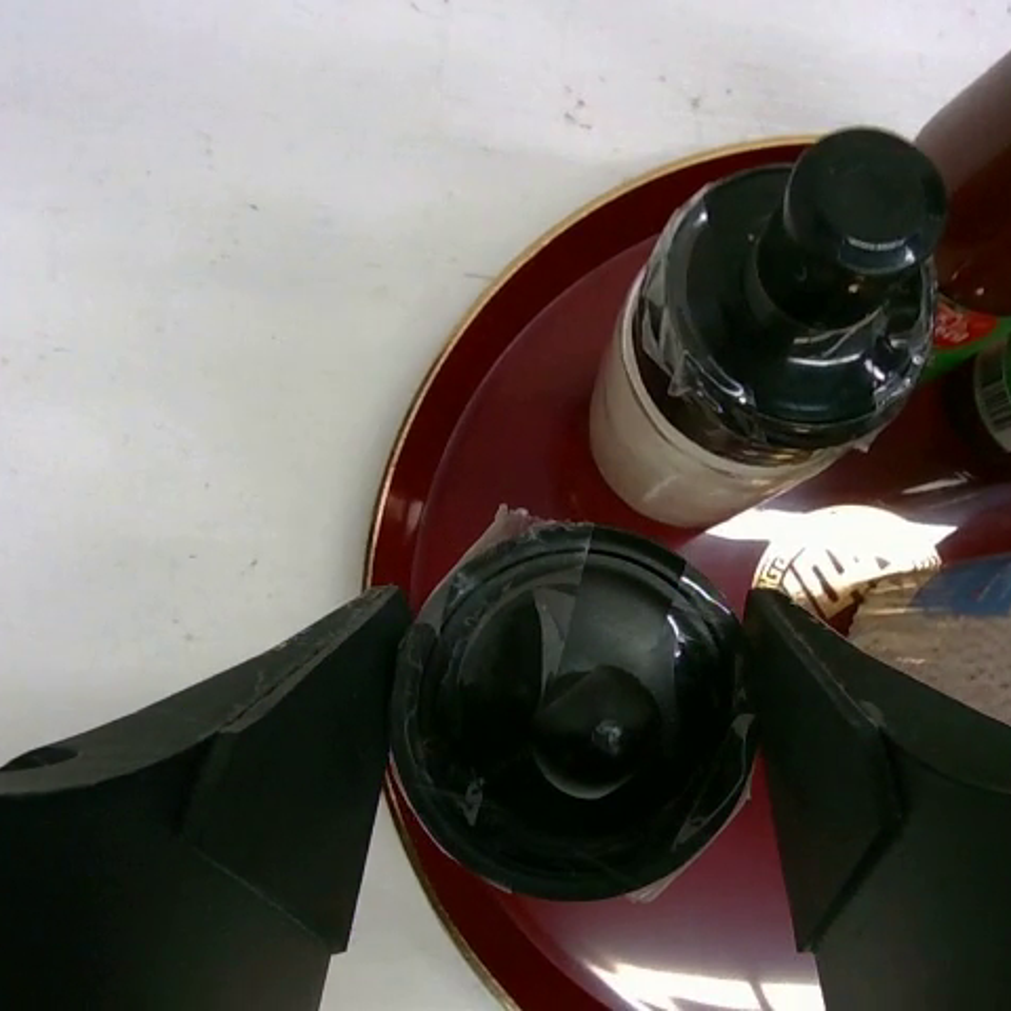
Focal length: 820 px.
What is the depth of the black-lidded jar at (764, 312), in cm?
16.2
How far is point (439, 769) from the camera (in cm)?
11.8
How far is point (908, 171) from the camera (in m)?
0.124
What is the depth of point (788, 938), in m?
0.068
